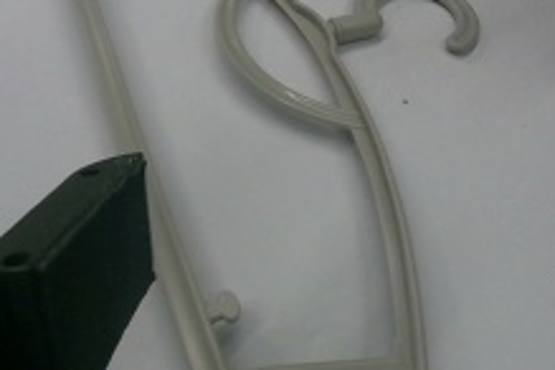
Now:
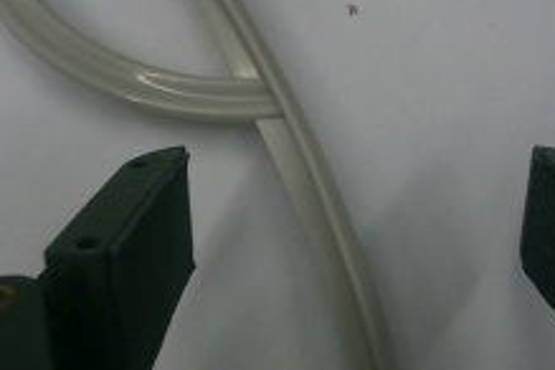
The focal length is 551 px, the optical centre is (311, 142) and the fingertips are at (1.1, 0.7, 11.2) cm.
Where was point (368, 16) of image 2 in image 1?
[414, 105]
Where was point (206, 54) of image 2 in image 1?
[326, 98]
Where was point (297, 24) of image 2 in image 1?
[377, 99]
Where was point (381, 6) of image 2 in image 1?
[422, 102]
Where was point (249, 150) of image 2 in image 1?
[343, 145]
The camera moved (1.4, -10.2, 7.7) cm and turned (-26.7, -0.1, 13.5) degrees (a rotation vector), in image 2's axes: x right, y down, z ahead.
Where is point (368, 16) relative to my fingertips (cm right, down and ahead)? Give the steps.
In image 1: (414, 105)
Lens distortion: small
With the camera's turn undone = (414, 105) rotated by (26.7, 0.1, -13.5) degrees = (385, -210)
Parallax in y = -210 − 16 = -226 px
Pixels from centre = -210 − 142 = -352 px
Depth = (focal length × move down − pixels from centre × move ahead) / parallax = (551 × (-10.2) − (-352) × 7.7) / (-226) = (-5620.2 − (-2710.4)) / (-226) = -2909.8 / (-226) = 12.9 cm
Right of the camera = (x − centre x) × depth / focal length = (368 − 311) × 12.9 / 551 = 1.3 cm
Down from the camera = (y − centre y) × depth / focal length = (16 − 142) × 12.9 / 551 = -2.9 cm
Offset = (right, down, depth) − fingertips = (1.3, -2.9, 12.9) − (1.1, 0.7, 11.2) = (0.2, -3.6, 1.7) cm
Is that point where the fingertips would close? no
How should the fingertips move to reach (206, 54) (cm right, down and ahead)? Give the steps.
In image 1: (326, 98)
Lens distortion: small
With the camera's turn undone = (326, 98) rotated by (26.7, 0.1, -13.5) degrees = (283, -193)
Parallax in y = -193 − 54 = -247 px
Pixels from centre = -193 − 142 = -335 px
Depth = (focal length × move down − pixels from centre × move ahead) / parallax = (551 × (-10.2) − (-335) × 7.7) / (-247) = (-5620.2 − (-2579.5)) / (-247) = -3040.7 / (-247) = 12.3 cm
Right of the camera = (x − centre x) × depth / focal length = (206 − 311) × 12.3 / 551 = -2.3 cm
Down from the camera = (y − centre y) × depth / focal length = (54 − 142) × 12.3 / 551 = -2.0 cm
Offset = (right, down, depth) − fingertips = (-2.3, -2.0, 12.3) − (1.1, 0.7, 11.2) = (-3.4, -2.7, 1.1) cm
Is that point where the fingertips would close? no
